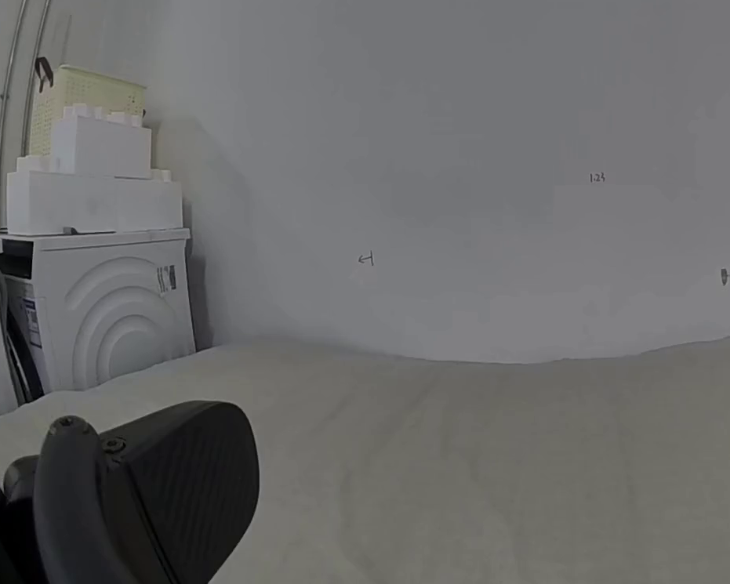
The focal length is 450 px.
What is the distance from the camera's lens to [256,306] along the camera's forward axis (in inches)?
57.98

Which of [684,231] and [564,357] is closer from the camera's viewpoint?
[684,231]

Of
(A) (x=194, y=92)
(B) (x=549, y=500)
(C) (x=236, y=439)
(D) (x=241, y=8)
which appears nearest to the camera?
(C) (x=236, y=439)

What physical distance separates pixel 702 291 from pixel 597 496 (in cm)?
75.9

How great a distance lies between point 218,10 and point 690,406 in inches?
72.49

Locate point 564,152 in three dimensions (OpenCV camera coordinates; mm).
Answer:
(502, -349, 1006)

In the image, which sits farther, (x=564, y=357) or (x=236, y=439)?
(x=564, y=357)

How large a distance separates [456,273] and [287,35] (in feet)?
3.057

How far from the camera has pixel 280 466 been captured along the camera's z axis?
67.5cm

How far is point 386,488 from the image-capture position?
23.67 inches

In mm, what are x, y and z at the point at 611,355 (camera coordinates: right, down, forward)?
(626, 194, 1046)

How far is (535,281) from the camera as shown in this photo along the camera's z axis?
109.4 centimetres

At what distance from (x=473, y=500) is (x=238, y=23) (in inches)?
61.31

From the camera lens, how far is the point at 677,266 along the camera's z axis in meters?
0.937

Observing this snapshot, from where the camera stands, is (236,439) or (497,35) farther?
(497,35)

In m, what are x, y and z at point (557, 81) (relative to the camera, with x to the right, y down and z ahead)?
(0.483, -0.541, 0.979)

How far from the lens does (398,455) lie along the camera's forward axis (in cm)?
69.3

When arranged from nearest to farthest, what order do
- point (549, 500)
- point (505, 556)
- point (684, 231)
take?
point (505, 556) → point (549, 500) → point (684, 231)

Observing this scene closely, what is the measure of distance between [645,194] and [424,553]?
96.6 centimetres

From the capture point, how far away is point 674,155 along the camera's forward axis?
34.99 inches

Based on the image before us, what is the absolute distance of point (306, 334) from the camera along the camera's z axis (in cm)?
140.6

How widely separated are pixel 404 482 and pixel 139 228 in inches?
42.40

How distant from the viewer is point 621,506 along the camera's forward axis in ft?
1.502
